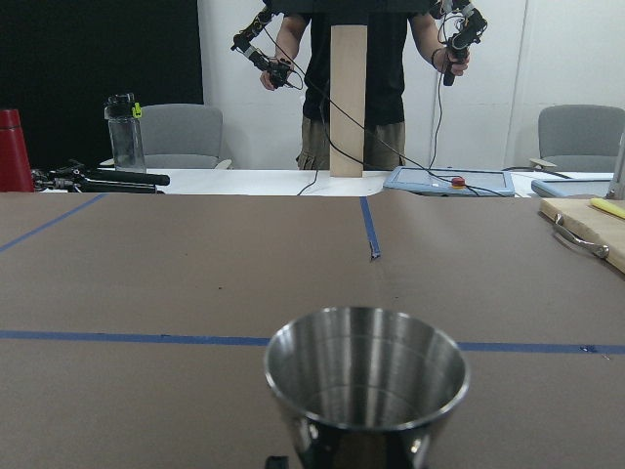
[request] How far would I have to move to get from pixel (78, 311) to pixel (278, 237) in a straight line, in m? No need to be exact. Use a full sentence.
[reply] Taking depth into account, pixel (78, 311) and pixel (278, 237) are 0.23 metres apart.
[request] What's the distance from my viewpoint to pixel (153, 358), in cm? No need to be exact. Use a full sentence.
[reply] Pixel (153, 358) appears at a camera distance of 31 centimetres.
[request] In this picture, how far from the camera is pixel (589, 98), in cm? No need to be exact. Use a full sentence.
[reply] The camera sees pixel (589, 98) at a depth of 246 centimetres.
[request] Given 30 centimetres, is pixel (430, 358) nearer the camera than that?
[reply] yes
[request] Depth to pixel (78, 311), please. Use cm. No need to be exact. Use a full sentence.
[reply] The z-distance from the camera to pixel (78, 311) is 37 centimetres.
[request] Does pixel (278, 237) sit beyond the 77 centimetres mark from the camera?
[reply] no
